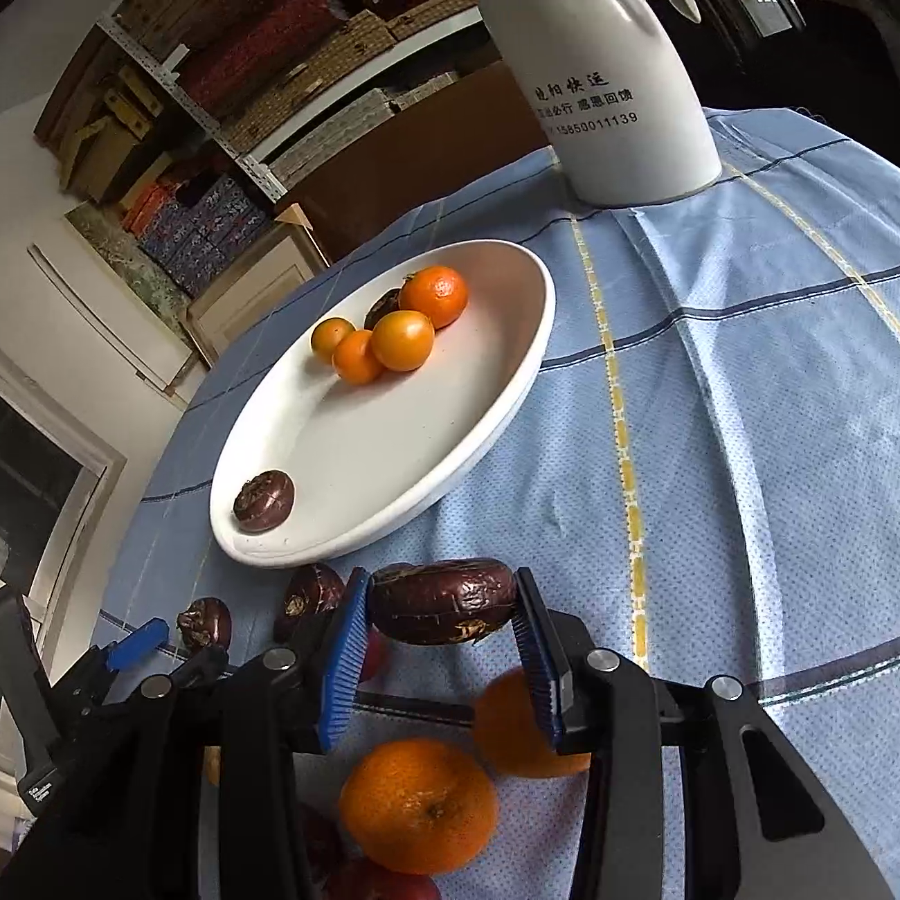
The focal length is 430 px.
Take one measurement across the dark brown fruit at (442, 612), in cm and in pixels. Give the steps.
True size ≈ 2.2 cm
Edge pixels: (439, 562), (444, 643)
Size in the image = √((444 - 439)² + (643 - 562)²) = 81 px
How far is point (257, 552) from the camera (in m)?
0.200
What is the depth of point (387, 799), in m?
0.092
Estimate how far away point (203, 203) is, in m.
1.051
